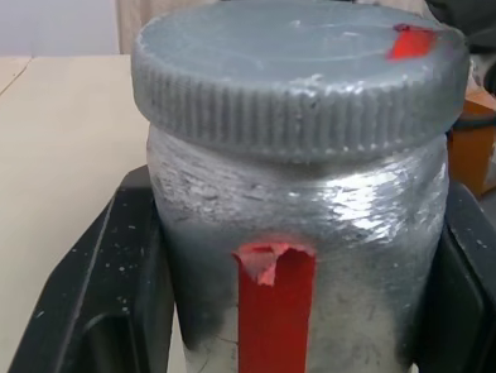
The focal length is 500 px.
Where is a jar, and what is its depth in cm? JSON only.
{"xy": [288, 256], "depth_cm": 6.0}
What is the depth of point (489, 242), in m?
0.07
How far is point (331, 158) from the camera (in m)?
0.06
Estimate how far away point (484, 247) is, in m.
0.07
